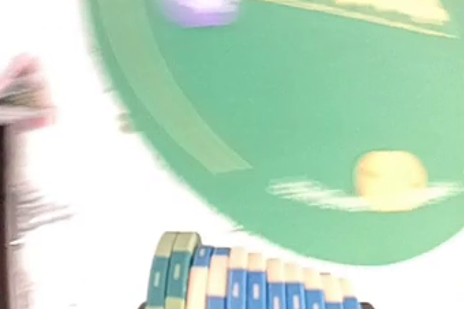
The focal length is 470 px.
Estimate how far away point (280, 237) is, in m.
0.31
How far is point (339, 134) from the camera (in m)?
0.36
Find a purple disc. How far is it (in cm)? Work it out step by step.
Location: (197, 2)
Opposite edges: (161, 1), (238, 1)
Span in pixels = 238 - 161 = 77 px
Physical span ~ 6.1 cm
Distance = focal length * physical span / span in pixels = 470 * 6.1 / 77 = 37.2 cm
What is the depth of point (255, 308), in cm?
7.0
